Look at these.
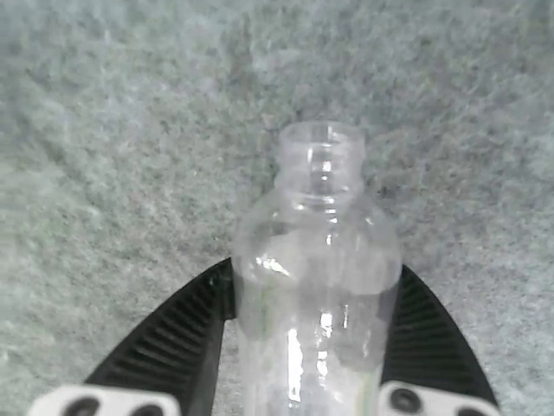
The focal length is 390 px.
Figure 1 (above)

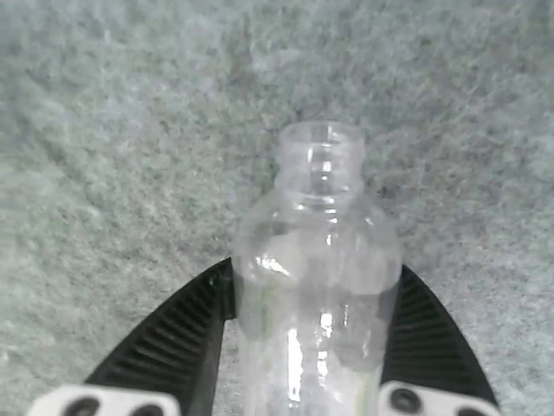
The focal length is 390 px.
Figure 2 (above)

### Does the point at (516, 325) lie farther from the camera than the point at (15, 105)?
Yes

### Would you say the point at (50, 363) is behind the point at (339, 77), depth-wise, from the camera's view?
Yes

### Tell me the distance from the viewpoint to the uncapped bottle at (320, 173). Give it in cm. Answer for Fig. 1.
10.2 cm

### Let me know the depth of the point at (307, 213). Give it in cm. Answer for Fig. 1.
10.9 cm

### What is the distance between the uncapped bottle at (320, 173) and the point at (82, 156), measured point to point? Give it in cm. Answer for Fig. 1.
6.9 cm

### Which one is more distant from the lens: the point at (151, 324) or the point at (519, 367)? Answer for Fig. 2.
The point at (519, 367)

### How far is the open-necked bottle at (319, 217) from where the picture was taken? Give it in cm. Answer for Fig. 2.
10.9 cm

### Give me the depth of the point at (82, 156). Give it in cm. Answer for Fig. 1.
11.4 cm

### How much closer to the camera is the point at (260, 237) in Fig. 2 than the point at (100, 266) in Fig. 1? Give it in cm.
2.1 cm

